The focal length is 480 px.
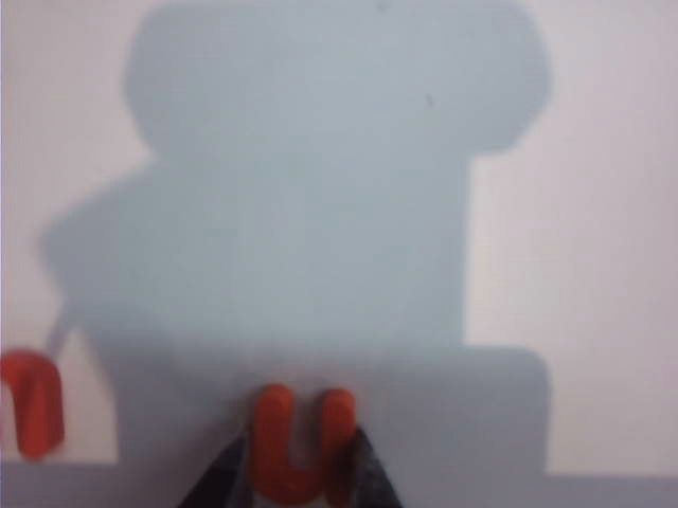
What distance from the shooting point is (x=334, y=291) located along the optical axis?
0.102 meters

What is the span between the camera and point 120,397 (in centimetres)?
10.6

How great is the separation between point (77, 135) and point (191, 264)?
1.34 inches

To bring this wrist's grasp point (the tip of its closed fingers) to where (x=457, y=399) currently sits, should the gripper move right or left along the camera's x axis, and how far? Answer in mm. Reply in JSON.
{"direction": "right", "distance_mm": 33}

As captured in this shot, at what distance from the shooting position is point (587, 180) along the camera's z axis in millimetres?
97

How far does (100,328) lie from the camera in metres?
0.104

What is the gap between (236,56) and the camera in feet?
0.312

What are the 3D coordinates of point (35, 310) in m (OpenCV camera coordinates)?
(-0.066, 0.012, 0.104)

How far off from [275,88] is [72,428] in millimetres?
86

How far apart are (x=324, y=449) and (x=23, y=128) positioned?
0.089 metres

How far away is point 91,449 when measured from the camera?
0.353 feet

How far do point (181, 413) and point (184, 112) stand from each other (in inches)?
2.52

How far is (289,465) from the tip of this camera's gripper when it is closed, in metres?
0.006

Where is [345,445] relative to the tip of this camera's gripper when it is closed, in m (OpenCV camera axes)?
(0.009, 0.001, 0.000)

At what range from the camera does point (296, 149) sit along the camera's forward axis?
0.098 m

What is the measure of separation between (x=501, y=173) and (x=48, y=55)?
9.4cm

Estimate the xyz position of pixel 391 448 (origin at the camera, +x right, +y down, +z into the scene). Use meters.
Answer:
(0.010, 0.043, 0.106)

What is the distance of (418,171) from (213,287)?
49mm

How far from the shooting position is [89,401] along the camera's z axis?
0.106 meters

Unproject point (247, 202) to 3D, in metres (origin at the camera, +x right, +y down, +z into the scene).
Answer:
(-0.020, -0.010, 0.099)

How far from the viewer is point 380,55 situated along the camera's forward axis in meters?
0.095
